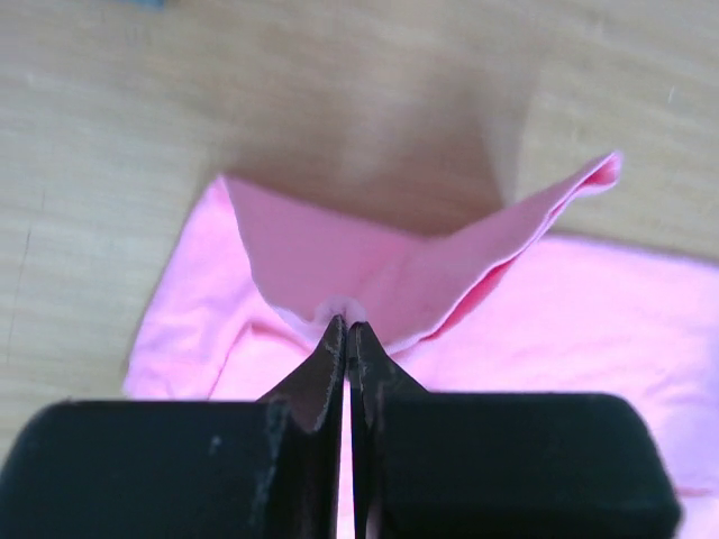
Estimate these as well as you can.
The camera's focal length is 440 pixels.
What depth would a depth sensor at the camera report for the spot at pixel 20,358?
291 millimetres
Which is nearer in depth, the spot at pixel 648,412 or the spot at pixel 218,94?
The spot at pixel 218,94
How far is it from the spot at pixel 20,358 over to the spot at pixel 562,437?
357 millimetres
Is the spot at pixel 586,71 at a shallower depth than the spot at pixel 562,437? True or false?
False
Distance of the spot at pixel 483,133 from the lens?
281 millimetres
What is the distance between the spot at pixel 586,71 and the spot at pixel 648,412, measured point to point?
301 millimetres
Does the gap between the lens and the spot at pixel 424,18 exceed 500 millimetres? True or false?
False
